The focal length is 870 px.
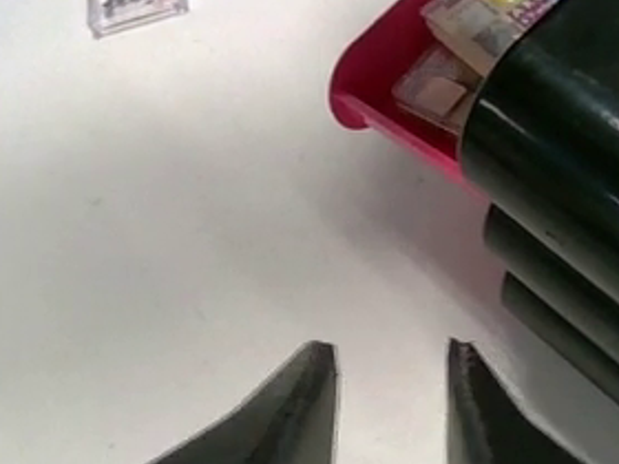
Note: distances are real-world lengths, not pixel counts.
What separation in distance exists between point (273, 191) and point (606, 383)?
218mm

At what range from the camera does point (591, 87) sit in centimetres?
23.8

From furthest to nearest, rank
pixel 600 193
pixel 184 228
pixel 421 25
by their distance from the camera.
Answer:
pixel 184 228
pixel 421 25
pixel 600 193

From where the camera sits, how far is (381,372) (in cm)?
41.4

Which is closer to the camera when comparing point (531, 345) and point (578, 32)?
point (578, 32)

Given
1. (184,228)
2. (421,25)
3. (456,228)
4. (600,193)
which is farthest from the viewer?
(184,228)

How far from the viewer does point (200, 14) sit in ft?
1.827

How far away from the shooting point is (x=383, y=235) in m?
0.448

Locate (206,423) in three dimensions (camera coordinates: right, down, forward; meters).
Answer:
(-0.049, 0.094, 0.433)

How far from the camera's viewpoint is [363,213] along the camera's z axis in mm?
457

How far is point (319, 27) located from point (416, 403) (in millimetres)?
239

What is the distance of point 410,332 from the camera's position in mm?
418

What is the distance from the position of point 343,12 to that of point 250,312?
19.2cm

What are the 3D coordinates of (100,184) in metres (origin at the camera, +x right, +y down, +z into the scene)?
(-0.118, -0.027, 0.520)

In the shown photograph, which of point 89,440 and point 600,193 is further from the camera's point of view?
point 89,440

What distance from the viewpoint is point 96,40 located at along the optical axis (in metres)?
0.574

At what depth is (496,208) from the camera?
1.000 feet

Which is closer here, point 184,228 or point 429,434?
point 429,434

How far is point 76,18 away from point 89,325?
0.219 metres

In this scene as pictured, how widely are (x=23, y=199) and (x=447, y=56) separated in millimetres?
279

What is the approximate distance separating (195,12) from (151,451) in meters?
0.274

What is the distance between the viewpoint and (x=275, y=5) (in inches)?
21.29

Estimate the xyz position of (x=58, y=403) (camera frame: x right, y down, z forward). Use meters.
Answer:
(-0.128, 0.089, 0.463)
